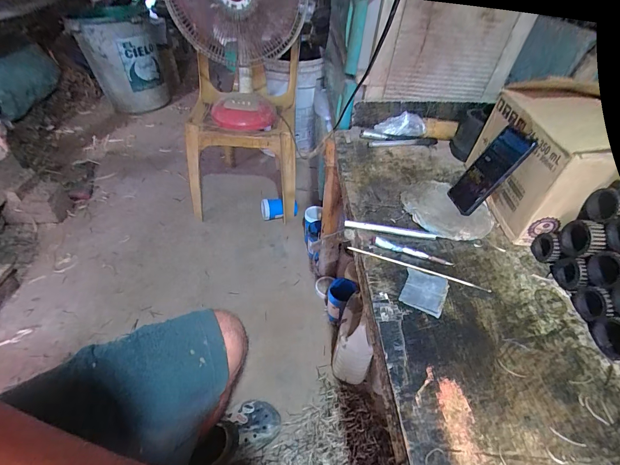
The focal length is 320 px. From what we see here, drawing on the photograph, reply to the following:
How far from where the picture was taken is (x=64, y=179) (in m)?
1.46

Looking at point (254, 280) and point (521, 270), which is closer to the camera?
point (521, 270)

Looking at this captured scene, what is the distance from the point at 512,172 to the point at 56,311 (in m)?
1.27

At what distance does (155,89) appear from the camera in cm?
184.0

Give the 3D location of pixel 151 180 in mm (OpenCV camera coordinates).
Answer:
(-769, -250, 1539)

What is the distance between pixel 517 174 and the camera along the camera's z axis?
56.0 centimetres

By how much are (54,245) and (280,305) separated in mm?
846

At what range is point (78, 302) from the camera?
1008mm

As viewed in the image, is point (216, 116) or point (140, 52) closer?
point (216, 116)

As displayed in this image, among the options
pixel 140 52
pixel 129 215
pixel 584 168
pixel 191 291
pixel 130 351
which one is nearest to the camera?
pixel 130 351

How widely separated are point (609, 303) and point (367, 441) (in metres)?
0.58

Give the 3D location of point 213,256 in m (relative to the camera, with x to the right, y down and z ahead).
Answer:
(-0.362, 0.090, 1.182)

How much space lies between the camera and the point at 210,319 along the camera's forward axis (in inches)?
17.40

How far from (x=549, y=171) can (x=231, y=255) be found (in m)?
0.97

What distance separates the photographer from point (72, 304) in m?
1.01

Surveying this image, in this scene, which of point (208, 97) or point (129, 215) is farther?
point (129, 215)

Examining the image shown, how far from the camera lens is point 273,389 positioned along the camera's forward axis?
0.86 m

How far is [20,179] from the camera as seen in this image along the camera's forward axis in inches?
45.21

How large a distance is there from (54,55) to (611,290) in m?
2.60

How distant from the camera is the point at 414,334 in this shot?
1.400 ft

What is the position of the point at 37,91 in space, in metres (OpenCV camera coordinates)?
(-1.460, -0.753, 1.696)

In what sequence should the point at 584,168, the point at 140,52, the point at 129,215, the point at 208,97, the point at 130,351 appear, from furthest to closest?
the point at 140,52, the point at 129,215, the point at 208,97, the point at 584,168, the point at 130,351

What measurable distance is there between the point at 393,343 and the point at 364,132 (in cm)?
57.2
